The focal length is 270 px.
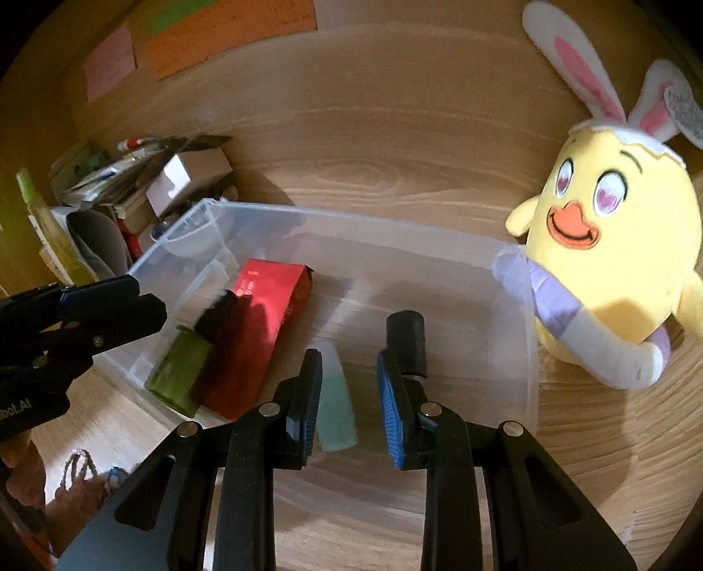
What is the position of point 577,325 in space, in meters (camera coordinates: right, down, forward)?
(0.118, 0.017, 0.101)

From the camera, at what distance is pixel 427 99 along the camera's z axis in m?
0.177

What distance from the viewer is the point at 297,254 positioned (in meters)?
0.221

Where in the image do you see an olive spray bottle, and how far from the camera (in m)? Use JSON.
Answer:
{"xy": [178, 374], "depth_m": 0.137}

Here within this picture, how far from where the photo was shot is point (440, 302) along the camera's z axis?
203 mm

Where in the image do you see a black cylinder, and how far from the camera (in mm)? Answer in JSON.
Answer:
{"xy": [407, 338], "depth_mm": 164}

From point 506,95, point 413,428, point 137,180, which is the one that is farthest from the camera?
point 137,180

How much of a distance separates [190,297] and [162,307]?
123mm

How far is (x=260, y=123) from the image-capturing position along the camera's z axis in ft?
0.739

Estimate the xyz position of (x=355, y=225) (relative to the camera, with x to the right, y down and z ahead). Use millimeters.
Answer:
(6, -44, 177)

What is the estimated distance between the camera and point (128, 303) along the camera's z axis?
0.296ft

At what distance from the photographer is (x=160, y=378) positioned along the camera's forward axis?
13.0cm

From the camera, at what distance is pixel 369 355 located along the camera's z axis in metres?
0.188

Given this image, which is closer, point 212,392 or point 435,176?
point 212,392

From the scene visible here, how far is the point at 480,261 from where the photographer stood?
165 millimetres

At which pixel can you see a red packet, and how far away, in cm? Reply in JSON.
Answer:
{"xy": [268, 294], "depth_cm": 19.6}

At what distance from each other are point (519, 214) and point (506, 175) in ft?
0.129

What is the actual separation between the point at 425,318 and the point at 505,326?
0.220ft

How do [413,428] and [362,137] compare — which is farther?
[362,137]

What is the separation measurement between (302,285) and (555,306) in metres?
0.172

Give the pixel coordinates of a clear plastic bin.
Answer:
(352, 218)
